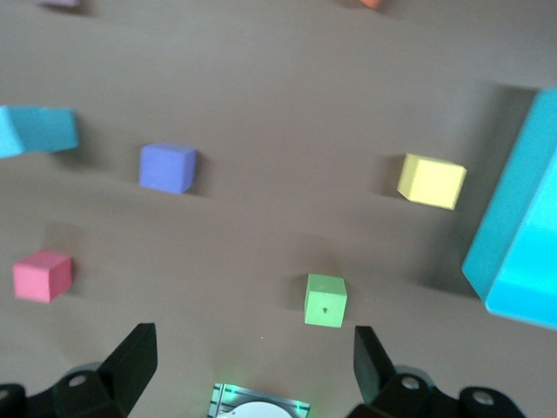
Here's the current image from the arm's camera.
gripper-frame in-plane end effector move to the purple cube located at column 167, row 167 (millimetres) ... 148 left, 83 up
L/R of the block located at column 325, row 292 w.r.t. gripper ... right
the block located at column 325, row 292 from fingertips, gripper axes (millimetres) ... 87 right, 115 down, 366 forward
